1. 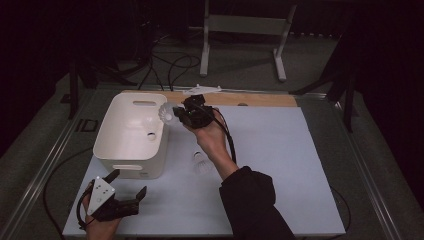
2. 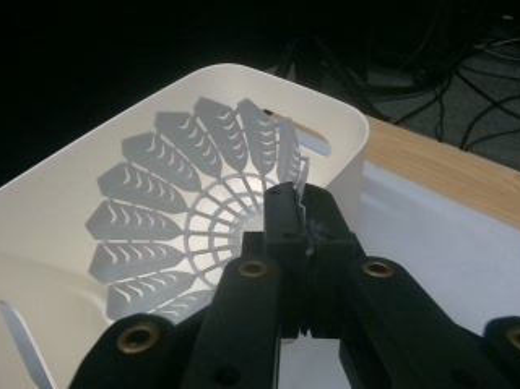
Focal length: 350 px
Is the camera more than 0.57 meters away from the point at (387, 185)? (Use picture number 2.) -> Nope.
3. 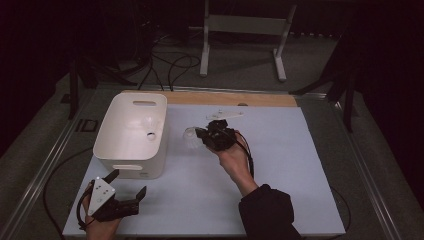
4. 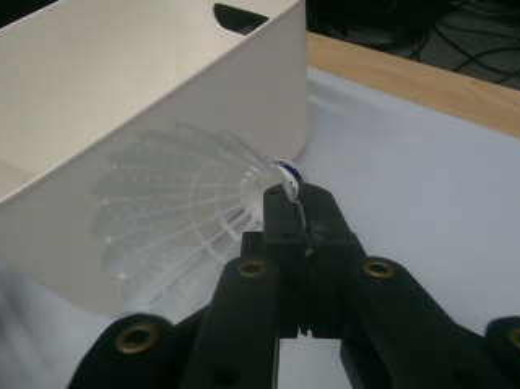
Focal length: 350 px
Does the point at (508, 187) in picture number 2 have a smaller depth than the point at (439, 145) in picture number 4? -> Nope.
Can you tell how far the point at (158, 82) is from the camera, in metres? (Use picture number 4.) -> 0.378
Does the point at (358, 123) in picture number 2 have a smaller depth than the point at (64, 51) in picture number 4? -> Yep.
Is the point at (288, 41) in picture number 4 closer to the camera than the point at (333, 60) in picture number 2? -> Yep.
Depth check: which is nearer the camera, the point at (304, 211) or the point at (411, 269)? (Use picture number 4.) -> point at (304, 211)
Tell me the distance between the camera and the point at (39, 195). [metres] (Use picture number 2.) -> 0.272
